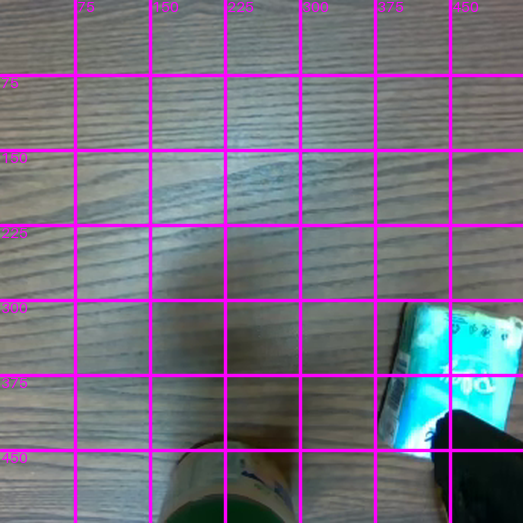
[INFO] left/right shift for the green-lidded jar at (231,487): right: 0.9cm
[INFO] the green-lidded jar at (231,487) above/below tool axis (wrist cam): down: 9.8cm
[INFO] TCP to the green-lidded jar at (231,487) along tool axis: 6.8cm
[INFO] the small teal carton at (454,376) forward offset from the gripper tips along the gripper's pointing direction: 10.8cm
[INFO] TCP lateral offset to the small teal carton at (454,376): right: 11.5cm
